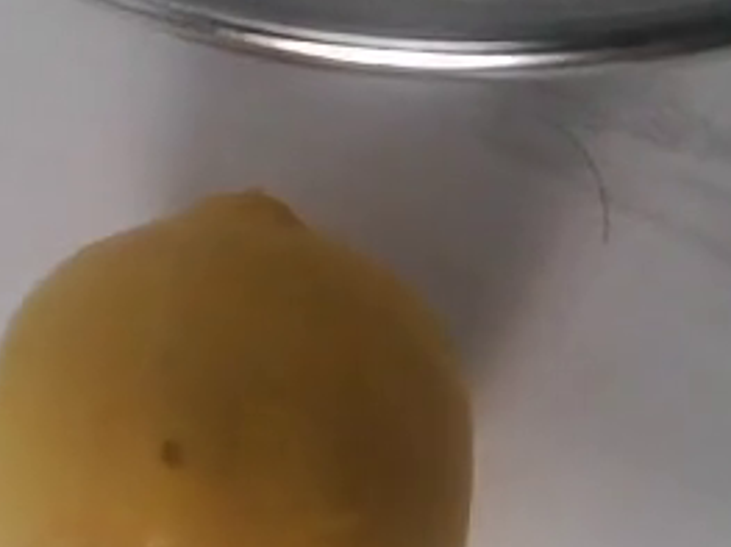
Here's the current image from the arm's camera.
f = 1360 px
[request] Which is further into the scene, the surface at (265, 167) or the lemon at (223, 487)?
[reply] I think the surface at (265, 167).
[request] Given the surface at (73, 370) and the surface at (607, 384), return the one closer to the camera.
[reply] The surface at (73, 370), by the look of it.
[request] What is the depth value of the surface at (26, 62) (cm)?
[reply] I'd estimate 19.4 centimeters.
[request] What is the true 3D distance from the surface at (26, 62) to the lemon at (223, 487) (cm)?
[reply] Best guess: 8.8 centimeters.
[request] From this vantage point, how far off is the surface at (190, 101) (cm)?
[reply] The depth is 19.0 centimeters.
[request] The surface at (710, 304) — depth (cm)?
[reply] Somewhere near 18.0 centimeters.
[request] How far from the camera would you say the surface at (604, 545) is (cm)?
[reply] I'd estimate 18.2 centimeters.
